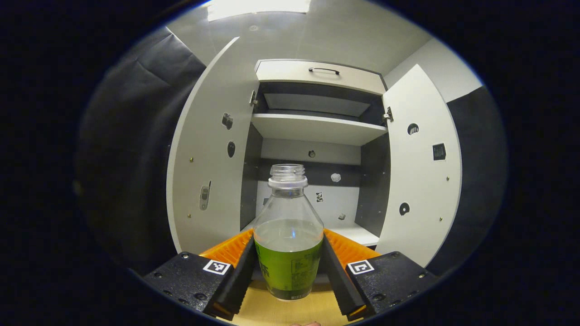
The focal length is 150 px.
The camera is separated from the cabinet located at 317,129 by 51.0cm.
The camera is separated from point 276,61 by 43.2cm.
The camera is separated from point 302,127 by 51.0cm.
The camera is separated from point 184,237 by 14.2cm.
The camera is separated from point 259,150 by 63.2cm.
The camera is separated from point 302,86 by 44.6cm.
